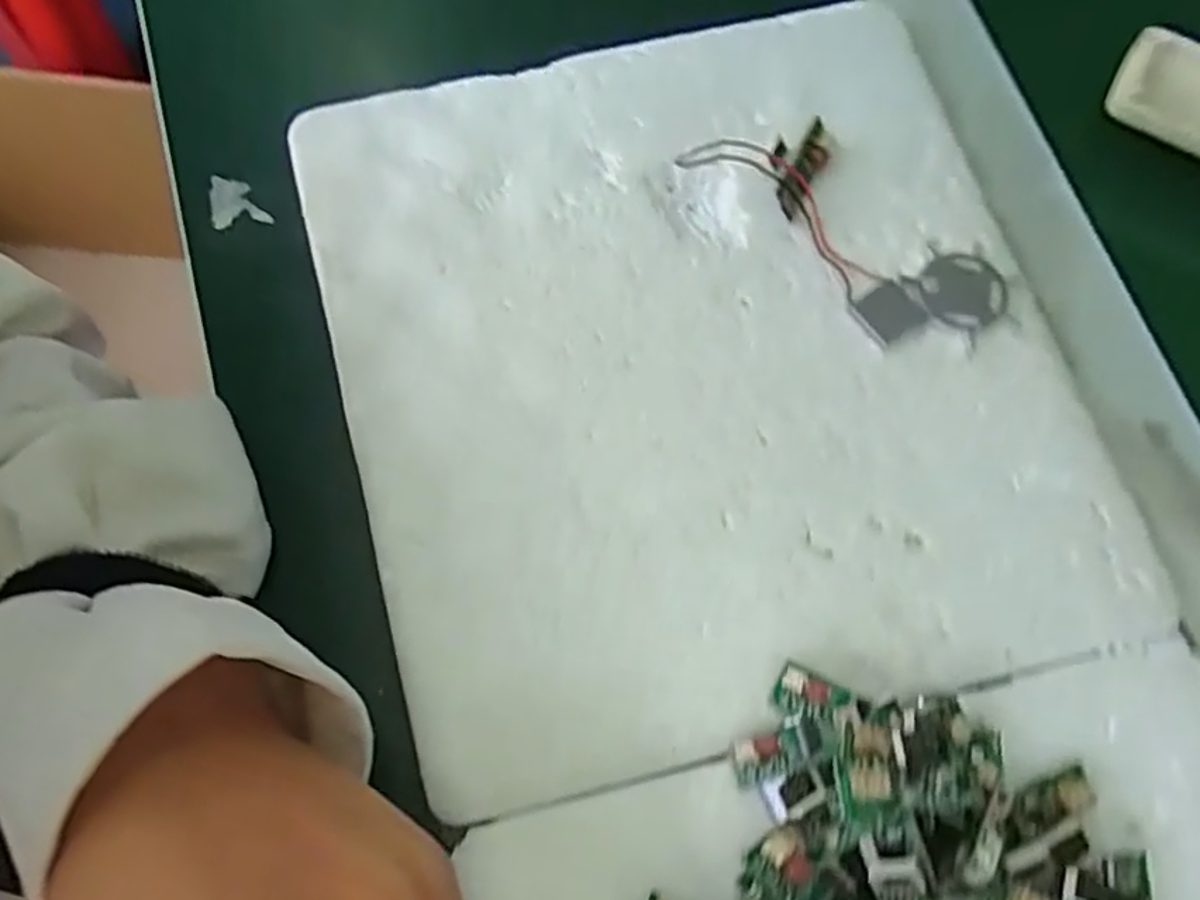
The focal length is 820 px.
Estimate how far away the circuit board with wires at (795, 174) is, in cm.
28.8
